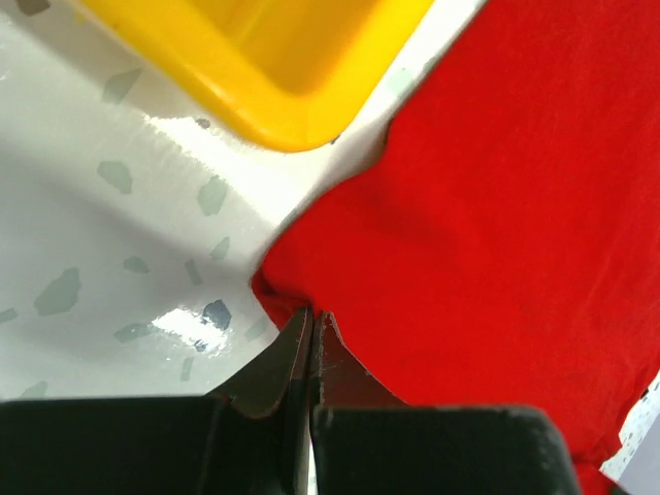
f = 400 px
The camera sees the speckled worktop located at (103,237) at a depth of 12.5 centimetres.
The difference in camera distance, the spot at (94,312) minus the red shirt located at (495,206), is -8.9 centimetres.
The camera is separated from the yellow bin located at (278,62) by 9.6 centimetres.
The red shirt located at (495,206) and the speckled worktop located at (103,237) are 18.7 centimetres apart.
